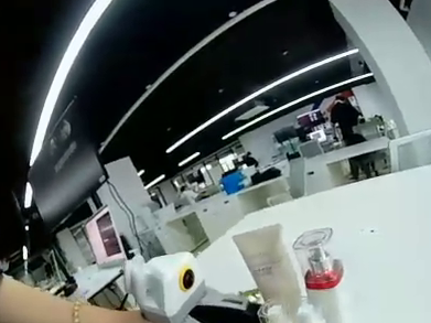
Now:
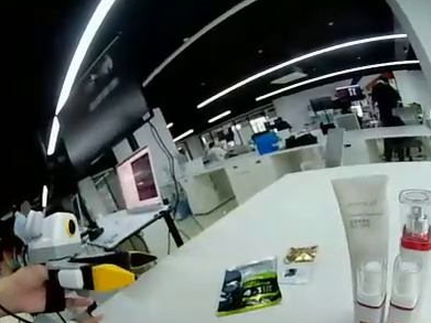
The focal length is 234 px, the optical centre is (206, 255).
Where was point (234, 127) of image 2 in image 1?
[204, 168]
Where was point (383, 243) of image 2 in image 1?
[288, 286]
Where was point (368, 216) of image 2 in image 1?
[270, 264]
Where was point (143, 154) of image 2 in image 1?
[105, 213]
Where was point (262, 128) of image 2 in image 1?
[231, 166]
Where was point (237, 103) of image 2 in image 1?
[205, 143]
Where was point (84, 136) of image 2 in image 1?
[50, 197]
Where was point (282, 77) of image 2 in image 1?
[245, 113]
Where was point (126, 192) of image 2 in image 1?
[95, 248]
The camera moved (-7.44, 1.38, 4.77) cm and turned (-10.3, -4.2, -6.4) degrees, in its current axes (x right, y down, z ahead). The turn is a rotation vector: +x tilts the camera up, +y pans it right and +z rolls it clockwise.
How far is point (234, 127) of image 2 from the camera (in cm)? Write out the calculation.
Match in image 1: (204, 168)
Lens distortion: too large to triangulate
Depth by eye ≈ 491.5 cm
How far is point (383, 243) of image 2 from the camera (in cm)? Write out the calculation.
Match in image 1: (288, 286)
Lens distortion: too large to triangulate
Depth by eye ≈ 19.2 cm
